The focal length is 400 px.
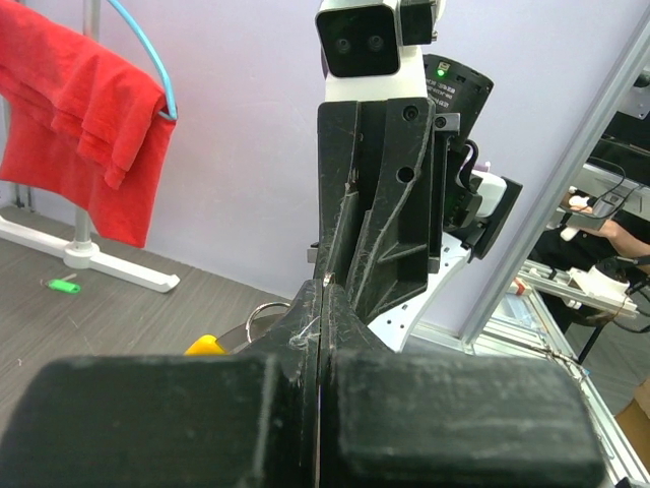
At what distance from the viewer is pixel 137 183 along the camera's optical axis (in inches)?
22.48

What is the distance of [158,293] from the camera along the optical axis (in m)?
0.72

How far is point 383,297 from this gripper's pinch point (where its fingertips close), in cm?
5.8

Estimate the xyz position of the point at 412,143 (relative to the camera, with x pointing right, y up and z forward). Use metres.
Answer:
(0.042, 0.049, 0.191)

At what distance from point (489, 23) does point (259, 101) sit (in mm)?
397

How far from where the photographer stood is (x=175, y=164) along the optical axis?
0.78m

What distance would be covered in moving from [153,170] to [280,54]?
0.981 ft

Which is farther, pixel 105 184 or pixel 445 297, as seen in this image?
pixel 445 297

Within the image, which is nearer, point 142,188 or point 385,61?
point 385,61

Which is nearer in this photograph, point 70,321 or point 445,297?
point 70,321

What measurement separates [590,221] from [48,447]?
1053 mm

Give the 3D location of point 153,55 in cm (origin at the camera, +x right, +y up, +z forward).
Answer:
(-21.0, 23.3, 48.3)

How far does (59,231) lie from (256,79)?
49.7 centimetres

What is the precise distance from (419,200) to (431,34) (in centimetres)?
8.5

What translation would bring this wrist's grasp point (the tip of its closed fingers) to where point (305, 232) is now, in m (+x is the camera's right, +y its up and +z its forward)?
(-0.038, 0.045, 0.667)

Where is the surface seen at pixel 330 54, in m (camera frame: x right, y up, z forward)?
(0.003, 0.102, 0.212)

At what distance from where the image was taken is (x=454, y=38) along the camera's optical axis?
0.63m

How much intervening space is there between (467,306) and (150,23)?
2.651 feet

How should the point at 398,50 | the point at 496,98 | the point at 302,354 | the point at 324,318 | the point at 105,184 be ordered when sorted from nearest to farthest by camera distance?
the point at 302,354 → the point at 324,318 → the point at 398,50 → the point at 105,184 → the point at 496,98

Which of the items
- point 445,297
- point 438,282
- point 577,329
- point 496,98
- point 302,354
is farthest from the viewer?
point 577,329

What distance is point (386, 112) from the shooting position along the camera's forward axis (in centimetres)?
19.7

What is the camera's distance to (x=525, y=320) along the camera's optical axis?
101.7 centimetres

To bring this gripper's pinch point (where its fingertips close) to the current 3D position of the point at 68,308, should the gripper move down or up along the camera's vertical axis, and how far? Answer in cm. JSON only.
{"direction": "down", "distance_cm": 8.3}

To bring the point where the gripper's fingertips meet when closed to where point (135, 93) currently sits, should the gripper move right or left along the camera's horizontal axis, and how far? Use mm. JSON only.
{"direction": "left", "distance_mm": 238}

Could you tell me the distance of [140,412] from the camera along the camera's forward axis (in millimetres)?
33

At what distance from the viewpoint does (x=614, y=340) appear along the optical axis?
2.81 m

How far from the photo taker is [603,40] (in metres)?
0.61
